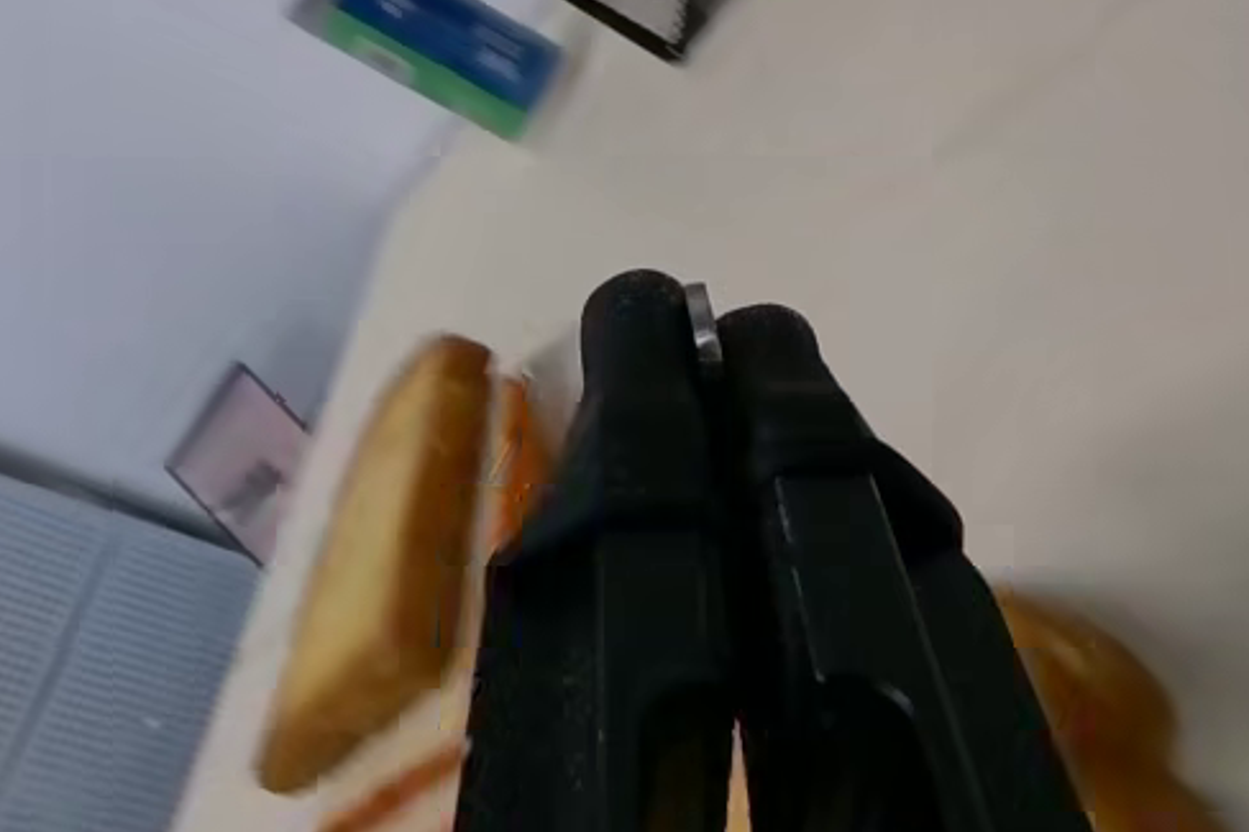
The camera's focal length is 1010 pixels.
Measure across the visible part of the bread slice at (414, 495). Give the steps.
Real size ≈ 13.9 cm
Opposite edges: (340, 761), (458, 340)
Size in the image = sqrt((458 - 340)^2 + (761 - 340)^2) = 437 px
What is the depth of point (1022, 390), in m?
0.174
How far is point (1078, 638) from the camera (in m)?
0.134
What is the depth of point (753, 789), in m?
0.066
